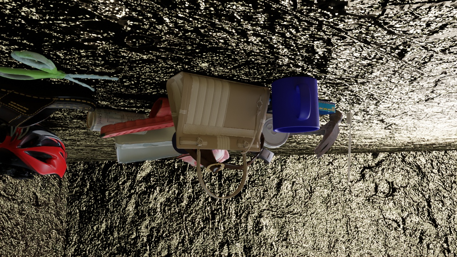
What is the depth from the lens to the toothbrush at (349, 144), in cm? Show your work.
Edge pixels: (349, 111), (349, 182)
Physical size across the line of sight ≈ 18.2 cm
Apparent size = 182 − 111 = 71 px
Focal length ≈ 330 px
Distance = focal length × physical size / apparent size = 330 × 18.2 / 71 = 84.6 cm
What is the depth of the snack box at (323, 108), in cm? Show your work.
Edge pixels: (268, 106), (335, 107)
Physical size across the line of sight ≈ 14.7 cm
Apparent size = √((335 − 268)² + (107 − 106)²) = 67 px
Distance = focal length × physical size / apparent size = 330 × 14.7 / 67 = 72.4 cm
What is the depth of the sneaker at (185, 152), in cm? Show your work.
Edge pixels: (172, 143), (263, 145)
Physical size across the line of sight ≈ 21.8 cm
Apparent size = √((263 − 172)² + (145 − 143)²) = 91 px
Distance = focal length × physical size / apparent size = 330 × 21.8 / 91 = 79.1 cm
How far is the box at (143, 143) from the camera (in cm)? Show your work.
Edge pixels: (115, 151), (171, 141)
Physical size across the line of sight ≈ 16.8 cm
Apparent size = √((171 − 115)² + (151 − 141)²) = 57 px
Distance = focal length × physical size / apparent size = 330 × 16.8 / 57 = 97.3 cm
